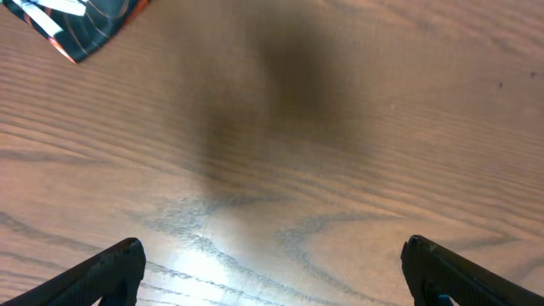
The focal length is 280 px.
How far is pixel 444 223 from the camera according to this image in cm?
24.6

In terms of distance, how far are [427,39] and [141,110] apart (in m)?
0.269

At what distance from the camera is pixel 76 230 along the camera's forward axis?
8.35 inches

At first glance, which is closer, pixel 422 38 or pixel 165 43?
pixel 165 43

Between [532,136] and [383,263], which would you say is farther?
[532,136]

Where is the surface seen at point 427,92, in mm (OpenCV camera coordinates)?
(143, -58, 257)

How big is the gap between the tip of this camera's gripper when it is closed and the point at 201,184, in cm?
14.4

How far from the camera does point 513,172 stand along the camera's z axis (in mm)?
259

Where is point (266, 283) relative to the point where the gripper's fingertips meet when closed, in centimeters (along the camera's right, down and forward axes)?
(-0.5, 7.2, 12.8)

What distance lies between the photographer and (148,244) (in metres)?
0.217

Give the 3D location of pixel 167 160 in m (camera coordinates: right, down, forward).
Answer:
(-0.087, 0.005, 0.225)

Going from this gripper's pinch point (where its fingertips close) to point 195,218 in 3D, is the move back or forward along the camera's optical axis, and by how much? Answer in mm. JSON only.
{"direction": "forward", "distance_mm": 128}

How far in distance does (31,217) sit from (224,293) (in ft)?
0.526

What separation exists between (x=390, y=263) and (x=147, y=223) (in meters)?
0.206

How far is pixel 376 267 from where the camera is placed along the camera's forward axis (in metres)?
0.235

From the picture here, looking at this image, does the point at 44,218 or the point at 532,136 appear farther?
the point at 532,136

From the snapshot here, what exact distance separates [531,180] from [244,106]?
27.9cm

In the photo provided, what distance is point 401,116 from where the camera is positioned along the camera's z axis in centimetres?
25.2

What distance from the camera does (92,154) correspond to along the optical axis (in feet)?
0.719

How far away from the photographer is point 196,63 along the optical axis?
0.774ft

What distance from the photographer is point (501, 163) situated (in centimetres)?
25.8

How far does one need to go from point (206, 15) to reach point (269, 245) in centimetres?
20.5

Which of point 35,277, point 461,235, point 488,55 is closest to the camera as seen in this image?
point 35,277

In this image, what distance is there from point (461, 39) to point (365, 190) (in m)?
0.179

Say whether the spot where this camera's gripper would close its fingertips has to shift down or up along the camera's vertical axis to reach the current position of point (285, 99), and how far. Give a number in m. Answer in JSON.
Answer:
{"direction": "up", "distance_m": 0.081}

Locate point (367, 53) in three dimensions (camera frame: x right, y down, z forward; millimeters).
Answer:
(86, -93, 255)

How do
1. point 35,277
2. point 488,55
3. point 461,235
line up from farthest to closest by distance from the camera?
point 488,55
point 461,235
point 35,277
